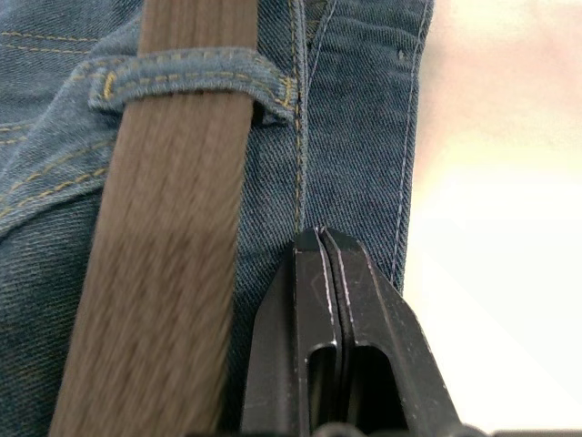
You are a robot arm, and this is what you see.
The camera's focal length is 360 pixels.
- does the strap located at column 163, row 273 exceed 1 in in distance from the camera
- Yep
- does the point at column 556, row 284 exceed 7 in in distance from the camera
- Nope
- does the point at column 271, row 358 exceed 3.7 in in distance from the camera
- Nope
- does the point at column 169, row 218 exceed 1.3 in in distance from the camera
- Yep
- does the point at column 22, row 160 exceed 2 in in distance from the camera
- Yep
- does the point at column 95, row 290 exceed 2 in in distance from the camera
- Yep
